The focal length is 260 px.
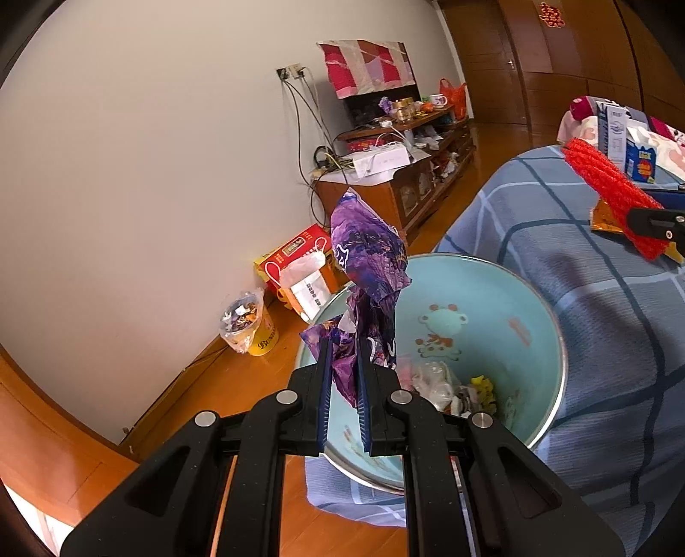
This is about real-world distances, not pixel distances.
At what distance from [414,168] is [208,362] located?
54.72 inches

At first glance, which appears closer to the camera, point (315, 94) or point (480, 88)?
point (315, 94)

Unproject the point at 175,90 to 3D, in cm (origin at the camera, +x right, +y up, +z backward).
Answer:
(-71.6, 81.9, -73.0)

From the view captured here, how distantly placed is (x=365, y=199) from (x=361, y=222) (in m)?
1.102

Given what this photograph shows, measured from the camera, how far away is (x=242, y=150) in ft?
3.457

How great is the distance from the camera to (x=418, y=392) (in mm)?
299

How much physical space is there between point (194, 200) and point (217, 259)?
28.6cm

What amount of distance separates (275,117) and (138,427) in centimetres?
167.8

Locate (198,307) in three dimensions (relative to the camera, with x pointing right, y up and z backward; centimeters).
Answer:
(-66.0, -11.5, -107.2)

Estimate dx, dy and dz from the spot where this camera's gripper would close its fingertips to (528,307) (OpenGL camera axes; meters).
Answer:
(0.164, 0.012, -0.062)

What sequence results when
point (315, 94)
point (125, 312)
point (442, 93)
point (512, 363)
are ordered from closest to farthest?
point (512, 363) → point (125, 312) → point (315, 94) → point (442, 93)

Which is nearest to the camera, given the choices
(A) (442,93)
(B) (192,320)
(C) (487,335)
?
(C) (487,335)

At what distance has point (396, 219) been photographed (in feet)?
4.016

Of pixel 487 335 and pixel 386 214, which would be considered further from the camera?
pixel 386 214

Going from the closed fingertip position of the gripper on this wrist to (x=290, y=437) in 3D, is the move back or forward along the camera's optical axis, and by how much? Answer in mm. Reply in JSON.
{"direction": "back", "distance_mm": 67}

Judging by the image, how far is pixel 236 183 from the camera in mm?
1077

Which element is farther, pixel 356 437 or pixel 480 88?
pixel 480 88

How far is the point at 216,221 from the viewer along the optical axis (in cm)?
105.8

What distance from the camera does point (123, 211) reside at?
0.742m

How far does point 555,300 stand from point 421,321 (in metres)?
0.175

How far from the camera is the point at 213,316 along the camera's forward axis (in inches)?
44.68

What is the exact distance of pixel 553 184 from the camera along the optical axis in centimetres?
27.4

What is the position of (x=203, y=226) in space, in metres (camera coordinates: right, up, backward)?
(-0.608, 0.243, -1.017)

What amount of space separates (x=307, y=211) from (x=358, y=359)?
1.372 m

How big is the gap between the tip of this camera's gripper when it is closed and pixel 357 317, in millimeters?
19

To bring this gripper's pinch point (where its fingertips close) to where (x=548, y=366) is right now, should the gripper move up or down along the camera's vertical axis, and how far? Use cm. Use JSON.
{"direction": "down", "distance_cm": 3.1}

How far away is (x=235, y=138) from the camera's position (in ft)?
3.314
